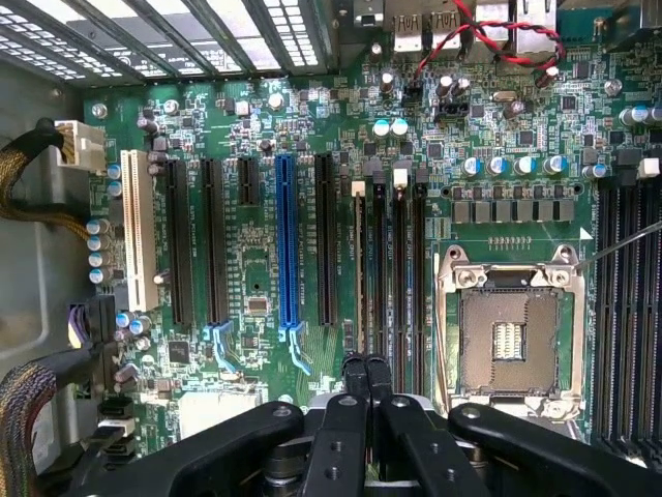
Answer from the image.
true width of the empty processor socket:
4.8 cm
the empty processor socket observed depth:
21.4 cm
